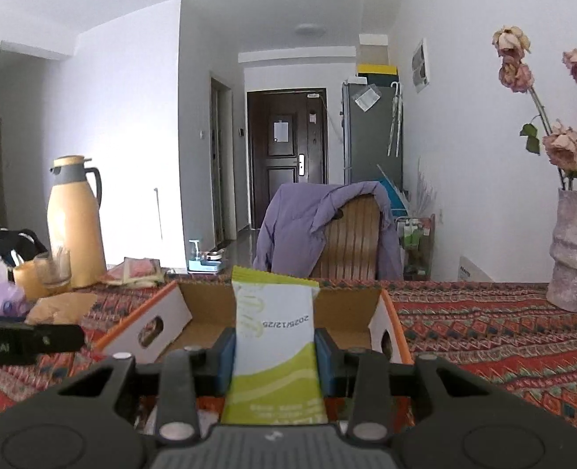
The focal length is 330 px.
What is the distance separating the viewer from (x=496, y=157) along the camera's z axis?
1.07m

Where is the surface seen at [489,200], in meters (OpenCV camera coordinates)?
(0.824, -0.154, 1.157)

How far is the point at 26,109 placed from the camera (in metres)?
2.73

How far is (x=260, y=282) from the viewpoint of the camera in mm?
150

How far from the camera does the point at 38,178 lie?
2.89 m

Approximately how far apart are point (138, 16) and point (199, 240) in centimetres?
239.8

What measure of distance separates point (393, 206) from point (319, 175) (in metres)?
2.61

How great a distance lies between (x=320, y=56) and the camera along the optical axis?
4046 mm

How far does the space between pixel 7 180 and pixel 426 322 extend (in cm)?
455.5

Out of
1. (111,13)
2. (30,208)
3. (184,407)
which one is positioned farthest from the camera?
(30,208)

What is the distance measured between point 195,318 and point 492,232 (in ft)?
3.82

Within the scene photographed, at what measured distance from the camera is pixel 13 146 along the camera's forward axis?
9.321 ft

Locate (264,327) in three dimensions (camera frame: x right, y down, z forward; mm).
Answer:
(-9, 37, 127)

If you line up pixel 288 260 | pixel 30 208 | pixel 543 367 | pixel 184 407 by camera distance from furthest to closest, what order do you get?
pixel 30 208 > pixel 288 260 > pixel 543 367 > pixel 184 407

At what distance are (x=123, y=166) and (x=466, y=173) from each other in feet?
9.10

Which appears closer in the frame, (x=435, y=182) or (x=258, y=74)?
(x=435, y=182)

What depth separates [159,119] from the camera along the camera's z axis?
2.64 metres

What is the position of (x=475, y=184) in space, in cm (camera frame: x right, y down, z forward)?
(84.3, -23.9, 130.0)

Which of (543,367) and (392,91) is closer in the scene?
(543,367)

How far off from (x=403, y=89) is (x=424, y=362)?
3022mm

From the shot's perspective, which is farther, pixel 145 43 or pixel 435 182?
pixel 145 43

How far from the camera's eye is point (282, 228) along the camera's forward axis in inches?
49.61

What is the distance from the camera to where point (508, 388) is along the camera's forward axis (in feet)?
0.98
